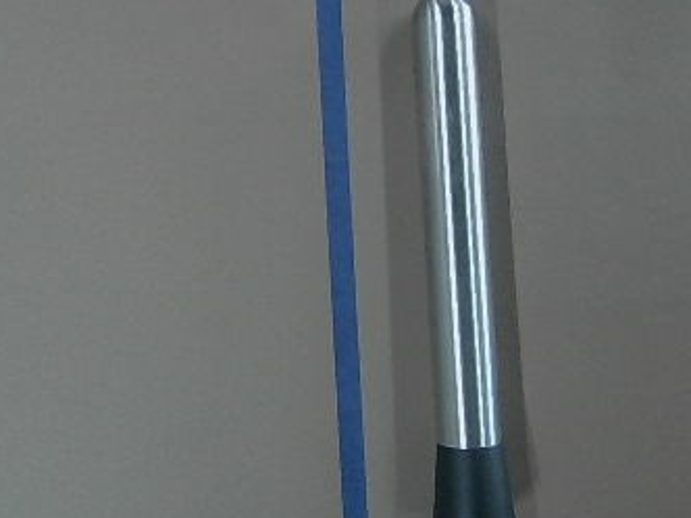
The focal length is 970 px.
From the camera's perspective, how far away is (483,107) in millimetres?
385

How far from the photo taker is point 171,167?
37.7 centimetres

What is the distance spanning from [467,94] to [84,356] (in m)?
0.18

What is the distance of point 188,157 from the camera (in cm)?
37.7

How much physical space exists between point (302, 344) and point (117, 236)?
0.09 meters

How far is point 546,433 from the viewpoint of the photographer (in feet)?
1.30

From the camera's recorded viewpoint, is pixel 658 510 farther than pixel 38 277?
Yes

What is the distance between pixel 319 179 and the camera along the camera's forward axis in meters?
0.38

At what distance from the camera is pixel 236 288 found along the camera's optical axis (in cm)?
38.3

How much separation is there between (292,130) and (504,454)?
0.492 feet

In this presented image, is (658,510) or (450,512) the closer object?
(450,512)

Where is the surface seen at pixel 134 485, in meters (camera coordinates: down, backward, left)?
(0.090, -0.386, 0.084)

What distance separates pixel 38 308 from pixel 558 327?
0.21 meters

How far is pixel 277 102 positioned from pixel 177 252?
71 mm

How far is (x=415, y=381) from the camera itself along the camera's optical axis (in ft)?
1.28

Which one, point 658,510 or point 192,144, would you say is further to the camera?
point 658,510

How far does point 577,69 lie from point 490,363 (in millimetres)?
121

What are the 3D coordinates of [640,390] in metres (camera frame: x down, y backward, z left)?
(0.052, -0.398, -0.117)

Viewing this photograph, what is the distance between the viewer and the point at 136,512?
38.7 centimetres

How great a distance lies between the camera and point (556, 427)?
15.61 inches

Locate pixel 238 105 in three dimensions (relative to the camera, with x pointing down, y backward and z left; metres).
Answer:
(-0.061, -0.377, 0.042)
